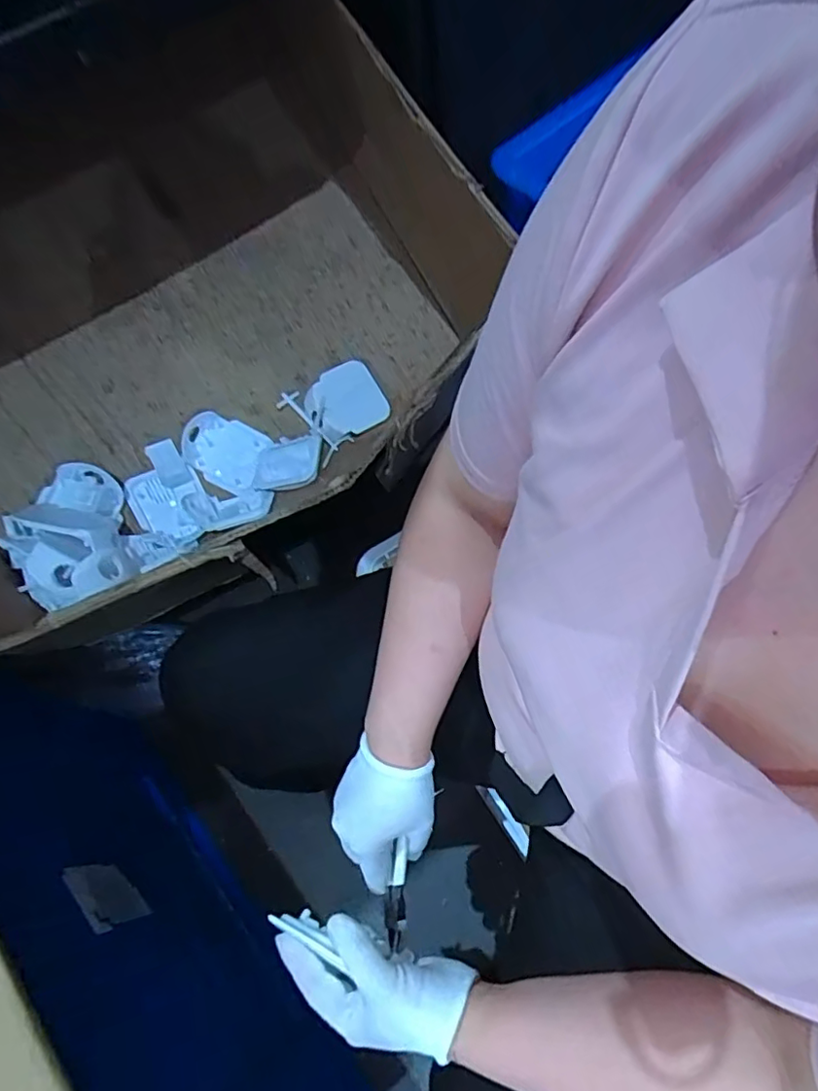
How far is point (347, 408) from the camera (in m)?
0.78
